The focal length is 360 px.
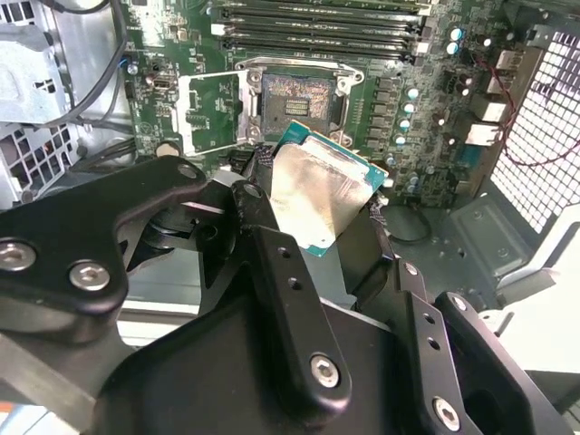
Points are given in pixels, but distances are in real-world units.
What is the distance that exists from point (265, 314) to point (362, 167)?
0.08 meters

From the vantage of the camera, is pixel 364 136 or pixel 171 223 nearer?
pixel 171 223

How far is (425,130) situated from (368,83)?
0.07m

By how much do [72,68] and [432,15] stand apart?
29.2cm

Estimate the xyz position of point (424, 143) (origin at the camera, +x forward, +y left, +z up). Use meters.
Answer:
(0.318, -0.121, 0.064)

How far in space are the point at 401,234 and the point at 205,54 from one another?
223 millimetres

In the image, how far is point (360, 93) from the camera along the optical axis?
29.4 centimetres

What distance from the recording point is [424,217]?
338 millimetres

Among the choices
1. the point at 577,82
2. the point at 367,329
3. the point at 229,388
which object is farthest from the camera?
the point at 577,82

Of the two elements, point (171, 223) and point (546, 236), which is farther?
point (546, 236)

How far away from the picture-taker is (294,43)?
10.72 inches

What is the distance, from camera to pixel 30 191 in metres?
0.28

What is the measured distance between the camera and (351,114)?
0.30 m

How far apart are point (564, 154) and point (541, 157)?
23mm

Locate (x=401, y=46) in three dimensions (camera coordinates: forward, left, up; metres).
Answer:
(0.270, -0.086, 0.128)

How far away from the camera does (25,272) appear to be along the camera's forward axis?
0.192ft

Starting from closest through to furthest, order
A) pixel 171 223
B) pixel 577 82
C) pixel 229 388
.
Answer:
pixel 229 388 < pixel 171 223 < pixel 577 82

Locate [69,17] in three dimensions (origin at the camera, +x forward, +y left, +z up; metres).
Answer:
(0.278, 0.171, 0.155)

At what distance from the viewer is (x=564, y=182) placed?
0.713ft

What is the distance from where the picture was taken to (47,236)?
0.07 meters

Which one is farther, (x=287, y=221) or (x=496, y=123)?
(x=496, y=123)

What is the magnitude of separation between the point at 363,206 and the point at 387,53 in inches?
7.25

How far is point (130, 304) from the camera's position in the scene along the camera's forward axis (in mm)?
229
